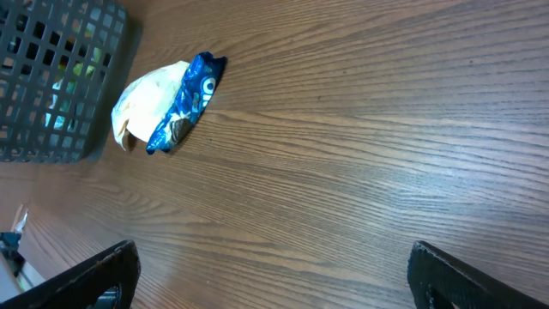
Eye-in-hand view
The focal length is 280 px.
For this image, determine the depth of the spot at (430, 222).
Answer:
Approximately 25.6 cm.
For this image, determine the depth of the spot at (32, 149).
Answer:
Approximately 51.2 cm.
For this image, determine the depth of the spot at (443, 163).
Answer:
Approximately 25.8 cm.
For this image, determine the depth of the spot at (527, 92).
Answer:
Approximately 23.4 cm.
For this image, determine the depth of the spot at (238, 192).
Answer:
Approximately 38.5 cm.
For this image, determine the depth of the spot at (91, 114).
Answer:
Approximately 56.9 cm.
